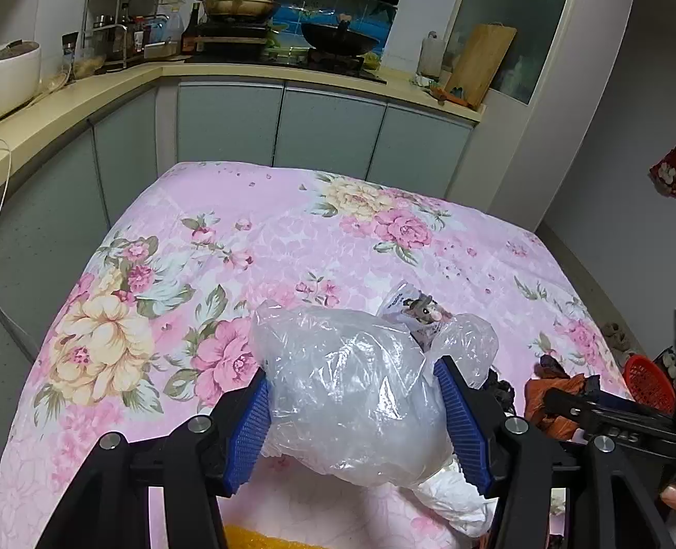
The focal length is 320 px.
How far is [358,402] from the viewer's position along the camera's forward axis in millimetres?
102

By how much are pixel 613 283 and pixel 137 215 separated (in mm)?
2500

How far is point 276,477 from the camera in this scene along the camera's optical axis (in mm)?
174

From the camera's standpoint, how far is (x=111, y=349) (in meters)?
0.207

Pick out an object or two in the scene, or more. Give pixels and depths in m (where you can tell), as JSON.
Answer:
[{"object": "crumpled clear plastic bag", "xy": [350, 387]}, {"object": "pink floral tablecloth", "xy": [174, 271], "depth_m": 0.280}]

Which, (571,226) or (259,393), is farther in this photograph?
(571,226)

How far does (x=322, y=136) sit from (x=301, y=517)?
3.696 feet

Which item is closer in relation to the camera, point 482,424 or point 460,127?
point 482,424

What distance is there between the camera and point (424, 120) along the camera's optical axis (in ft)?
3.537

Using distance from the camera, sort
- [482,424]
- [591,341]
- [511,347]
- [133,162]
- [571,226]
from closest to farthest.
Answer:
1. [482,424]
2. [511,347]
3. [591,341]
4. [133,162]
5. [571,226]

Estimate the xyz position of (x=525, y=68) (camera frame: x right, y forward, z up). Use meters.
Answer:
(0.646, 0.810, 0.740)

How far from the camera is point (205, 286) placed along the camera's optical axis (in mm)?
276

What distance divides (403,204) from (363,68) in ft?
3.981

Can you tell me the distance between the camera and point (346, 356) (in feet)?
0.365

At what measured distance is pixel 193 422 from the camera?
0.072 m

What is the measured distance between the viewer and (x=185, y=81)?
837 millimetres

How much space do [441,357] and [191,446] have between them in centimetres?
8.8

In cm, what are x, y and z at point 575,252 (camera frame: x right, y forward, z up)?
(181.7, 196.0, 18.7)
